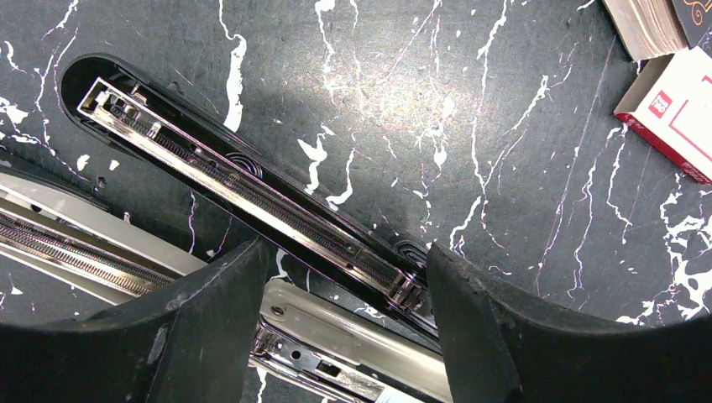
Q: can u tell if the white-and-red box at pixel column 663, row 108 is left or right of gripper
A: Right
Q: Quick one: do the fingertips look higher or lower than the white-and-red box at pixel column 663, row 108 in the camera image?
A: Lower
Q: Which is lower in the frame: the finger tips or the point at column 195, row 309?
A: The point at column 195, row 309
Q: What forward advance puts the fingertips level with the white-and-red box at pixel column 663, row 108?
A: Around 5.5 centimetres
